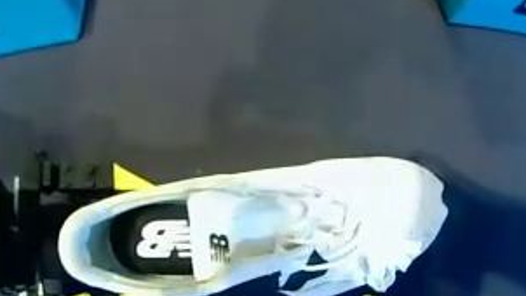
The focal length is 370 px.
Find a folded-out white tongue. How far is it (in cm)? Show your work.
Location: (236, 228)
Endpoints: (189, 237), (285, 228)
Apparent size = sqrt((285 - 189)^2 + (237 - 228)^2) = 96 px
Physical size: about 5.8 cm
Depth = focal length * physical size / apparent size = 370 * 5.8 / 96 = 22.4 cm
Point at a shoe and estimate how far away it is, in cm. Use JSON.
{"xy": [333, 227], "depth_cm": 22.8}
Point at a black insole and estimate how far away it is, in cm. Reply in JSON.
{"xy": [152, 244], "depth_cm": 26.8}
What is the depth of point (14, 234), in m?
0.200
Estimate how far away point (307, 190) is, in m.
0.225
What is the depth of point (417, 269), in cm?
29.5
